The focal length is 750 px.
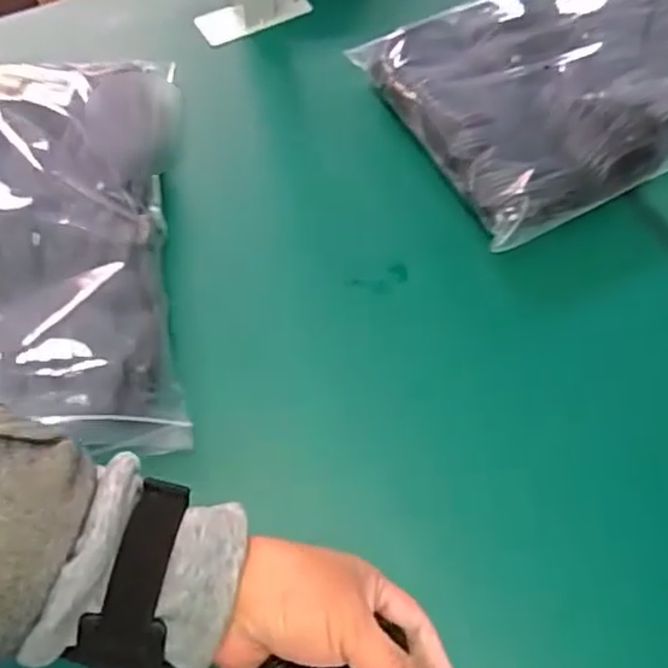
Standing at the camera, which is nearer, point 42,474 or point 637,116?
point 42,474

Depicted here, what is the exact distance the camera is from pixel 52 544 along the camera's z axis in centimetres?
29.3

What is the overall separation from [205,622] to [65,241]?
28.6 cm

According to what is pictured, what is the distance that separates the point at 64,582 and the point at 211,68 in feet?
1.601

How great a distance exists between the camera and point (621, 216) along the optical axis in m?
0.554

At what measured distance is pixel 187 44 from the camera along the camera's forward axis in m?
0.645

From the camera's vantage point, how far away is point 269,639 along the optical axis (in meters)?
0.314

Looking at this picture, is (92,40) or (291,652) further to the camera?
(92,40)

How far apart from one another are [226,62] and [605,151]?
1.089 ft

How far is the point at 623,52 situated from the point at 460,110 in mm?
160

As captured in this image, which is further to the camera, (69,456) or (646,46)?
(646,46)

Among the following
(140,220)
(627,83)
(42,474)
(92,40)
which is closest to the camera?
(42,474)

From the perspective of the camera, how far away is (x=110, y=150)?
20.95 inches

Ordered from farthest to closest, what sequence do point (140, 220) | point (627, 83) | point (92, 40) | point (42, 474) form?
point (92, 40)
point (627, 83)
point (140, 220)
point (42, 474)

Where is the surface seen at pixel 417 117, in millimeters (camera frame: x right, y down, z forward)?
(66, -169, 573)

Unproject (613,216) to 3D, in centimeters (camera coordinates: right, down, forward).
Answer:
(21.3, -9.0, 55.5)

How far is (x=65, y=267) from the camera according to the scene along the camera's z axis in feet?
1.585

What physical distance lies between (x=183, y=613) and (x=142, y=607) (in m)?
0.022

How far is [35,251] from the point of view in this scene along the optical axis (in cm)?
49.5

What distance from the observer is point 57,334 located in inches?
18.62

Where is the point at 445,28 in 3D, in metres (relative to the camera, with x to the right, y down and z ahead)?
(0.093, -0.253, 0.606)

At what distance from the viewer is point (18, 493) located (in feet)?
0.967

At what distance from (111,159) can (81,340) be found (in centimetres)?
13.6
